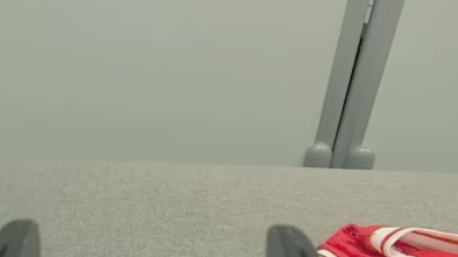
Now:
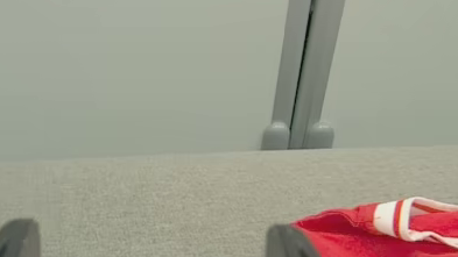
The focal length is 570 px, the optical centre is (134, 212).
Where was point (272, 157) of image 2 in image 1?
[320, 173]
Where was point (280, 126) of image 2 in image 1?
[323, 146]
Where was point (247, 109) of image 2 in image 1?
[292, 129]
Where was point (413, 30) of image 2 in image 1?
out of view
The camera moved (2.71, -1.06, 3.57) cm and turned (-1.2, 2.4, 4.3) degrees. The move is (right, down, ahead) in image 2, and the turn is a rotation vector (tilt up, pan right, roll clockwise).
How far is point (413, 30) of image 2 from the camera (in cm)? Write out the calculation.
In image 1: out of view, so can't triangulate
Estimated depth ≈ 77.4 cm
